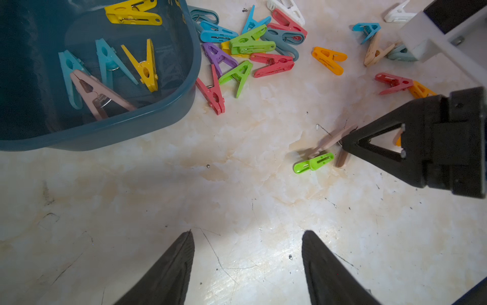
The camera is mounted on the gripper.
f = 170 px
[request] Does the green clothespin located at (312, 164) sit sideways between the yellow clothespin located at (146, 68) and the image's right edge?
[reply] yes
[request] Which sideways direction, right or left, would not bring the gripper nearer to the green clothespin located at (312, 164) as the camera sees it?
[reply] left
